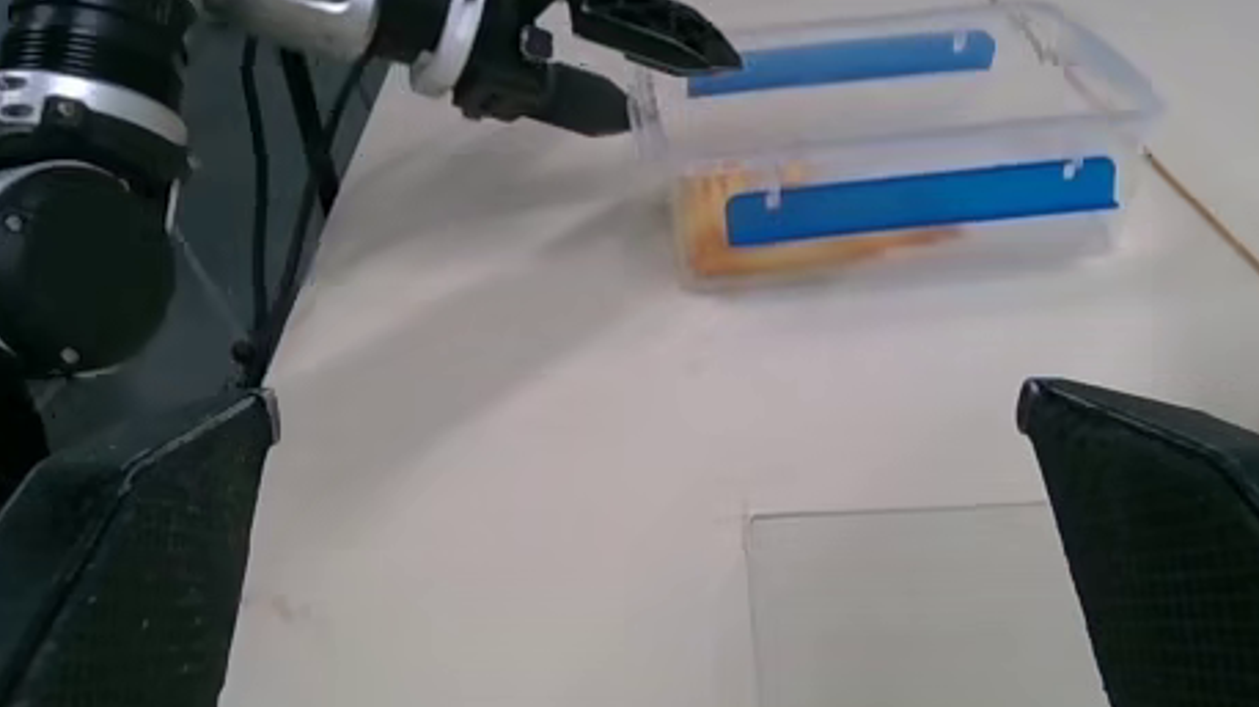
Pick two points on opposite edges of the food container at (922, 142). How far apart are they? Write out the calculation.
True size ≈ 18.3 cm
Edge pixels: (653, 166), (1152, 122)
Apparent size = √((1152 - 653)² + (166 - 122)²) = 501 px
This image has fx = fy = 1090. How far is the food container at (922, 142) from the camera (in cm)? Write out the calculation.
Distance = focal length × true size / apparent size = 1090 × 18.3 / 501 = 39.8 cm
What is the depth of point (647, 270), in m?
0.448
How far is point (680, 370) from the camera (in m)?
0.397
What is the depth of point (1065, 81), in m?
0.467
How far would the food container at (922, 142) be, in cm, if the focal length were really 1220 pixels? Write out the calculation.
Distance = focal length × true size / apparent size = 1220 × 18.3 / 501 = 44.6 cm
